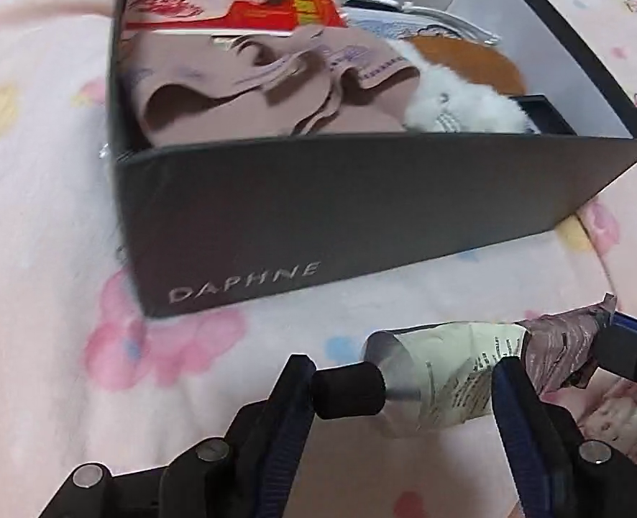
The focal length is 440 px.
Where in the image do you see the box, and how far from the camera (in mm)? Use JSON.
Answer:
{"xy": [333, 217], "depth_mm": 173}

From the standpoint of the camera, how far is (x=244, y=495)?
71 millimetres

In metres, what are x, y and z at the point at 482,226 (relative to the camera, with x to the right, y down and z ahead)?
(0.093, -0.019, 0.241)

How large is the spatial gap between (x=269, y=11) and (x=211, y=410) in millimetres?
229

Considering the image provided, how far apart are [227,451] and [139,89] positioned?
5.10 inches

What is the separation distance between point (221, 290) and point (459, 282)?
142 mm

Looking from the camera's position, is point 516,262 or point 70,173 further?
point 516,262

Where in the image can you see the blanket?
(9,361)

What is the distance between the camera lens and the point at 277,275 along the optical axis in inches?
7.83

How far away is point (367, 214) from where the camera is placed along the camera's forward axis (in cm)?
18.1

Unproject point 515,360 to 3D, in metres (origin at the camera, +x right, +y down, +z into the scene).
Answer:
(0.050, 0.027, 0.104)

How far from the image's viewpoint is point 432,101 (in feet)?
0.688

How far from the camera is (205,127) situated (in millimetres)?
161

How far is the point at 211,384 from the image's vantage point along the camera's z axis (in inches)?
7.14

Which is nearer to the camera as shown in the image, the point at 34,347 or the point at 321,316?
the point at 34,347

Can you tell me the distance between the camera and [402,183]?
0.168 metres

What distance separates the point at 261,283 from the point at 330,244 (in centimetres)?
3.7

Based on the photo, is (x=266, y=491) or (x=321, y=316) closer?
(x=266, y=491)

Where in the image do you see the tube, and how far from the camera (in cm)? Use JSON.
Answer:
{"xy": [455, 375], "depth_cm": 11.3}

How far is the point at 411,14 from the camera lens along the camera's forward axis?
307mm
